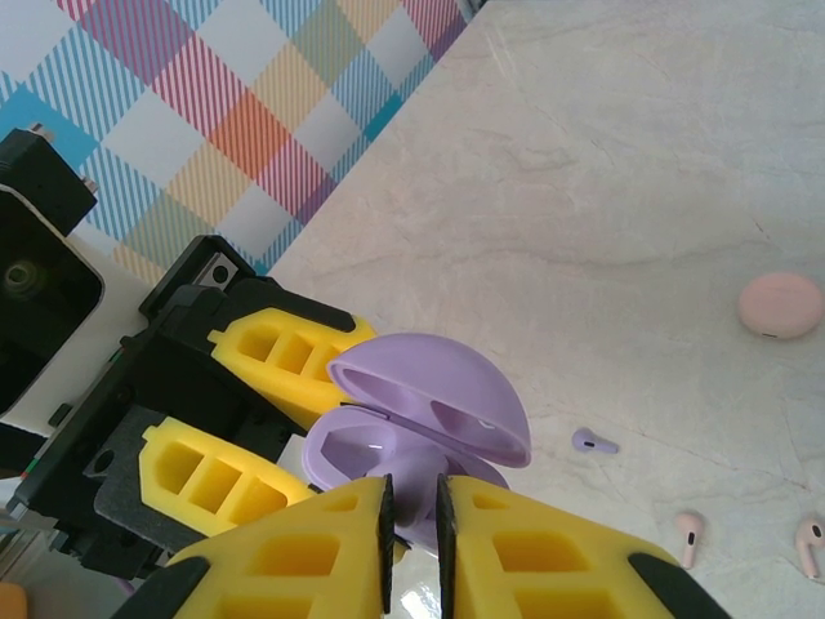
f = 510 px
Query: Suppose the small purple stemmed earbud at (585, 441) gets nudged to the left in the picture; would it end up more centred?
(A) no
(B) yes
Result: (B)
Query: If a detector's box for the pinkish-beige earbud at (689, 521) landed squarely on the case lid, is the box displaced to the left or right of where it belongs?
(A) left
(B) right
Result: (A)
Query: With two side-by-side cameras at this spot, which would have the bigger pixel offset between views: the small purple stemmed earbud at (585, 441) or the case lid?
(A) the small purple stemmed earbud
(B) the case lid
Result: (B)
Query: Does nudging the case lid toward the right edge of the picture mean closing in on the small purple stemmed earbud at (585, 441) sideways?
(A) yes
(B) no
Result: (A)
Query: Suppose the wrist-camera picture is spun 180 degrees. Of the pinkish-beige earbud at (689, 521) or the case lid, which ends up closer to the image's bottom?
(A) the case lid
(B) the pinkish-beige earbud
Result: (A)
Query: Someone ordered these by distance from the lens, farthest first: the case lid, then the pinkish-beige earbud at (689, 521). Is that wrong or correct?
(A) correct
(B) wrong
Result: (B)
